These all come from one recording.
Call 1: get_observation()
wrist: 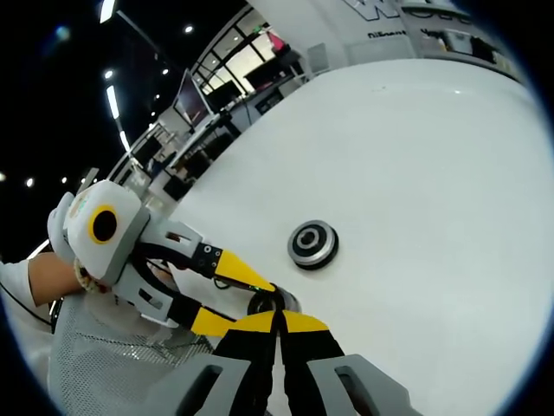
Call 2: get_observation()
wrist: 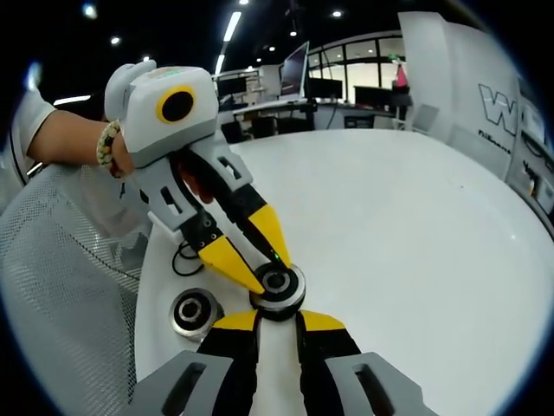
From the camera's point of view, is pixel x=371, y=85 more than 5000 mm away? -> No.
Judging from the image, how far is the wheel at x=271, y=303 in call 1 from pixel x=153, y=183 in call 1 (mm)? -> That's roughly 3248 mm.
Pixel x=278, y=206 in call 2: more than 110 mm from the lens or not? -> Yes.
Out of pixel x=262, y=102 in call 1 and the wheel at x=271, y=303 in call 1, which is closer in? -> The wheel at x=271, y=303 in call 1 is closest.
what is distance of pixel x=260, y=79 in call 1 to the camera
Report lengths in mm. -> 2141 mm.
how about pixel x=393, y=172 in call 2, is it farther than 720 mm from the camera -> No.
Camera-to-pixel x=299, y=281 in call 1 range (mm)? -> That's 161 mm.
